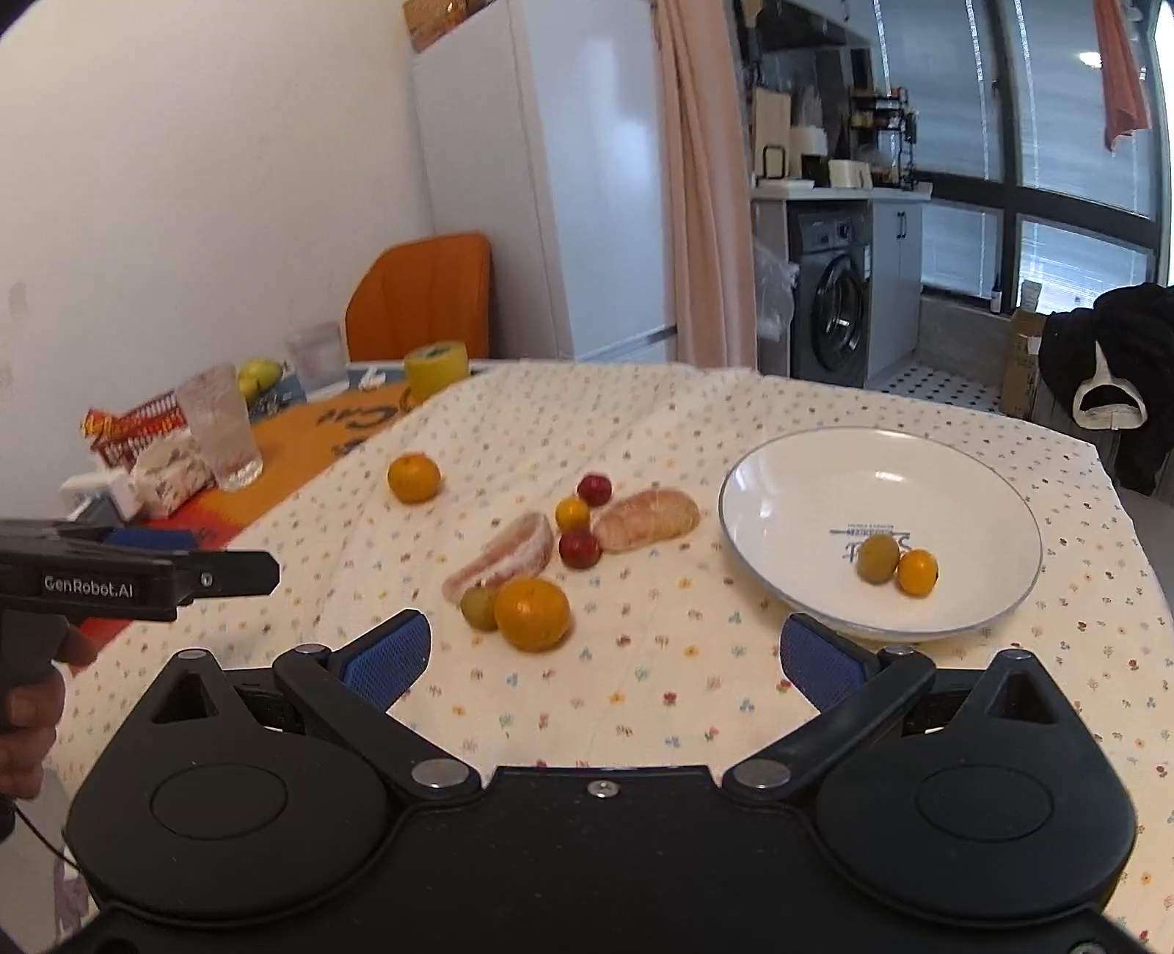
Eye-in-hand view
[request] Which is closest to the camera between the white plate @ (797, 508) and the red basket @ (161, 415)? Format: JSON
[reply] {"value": "white plate"}
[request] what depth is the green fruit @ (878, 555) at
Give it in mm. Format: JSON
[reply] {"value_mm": 285}
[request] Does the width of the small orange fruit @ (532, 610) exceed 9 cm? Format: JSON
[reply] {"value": false}
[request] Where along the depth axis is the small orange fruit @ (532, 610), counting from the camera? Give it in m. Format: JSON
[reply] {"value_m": 0.278}
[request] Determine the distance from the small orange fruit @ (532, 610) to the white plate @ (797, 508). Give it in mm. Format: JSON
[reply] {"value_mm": 189}
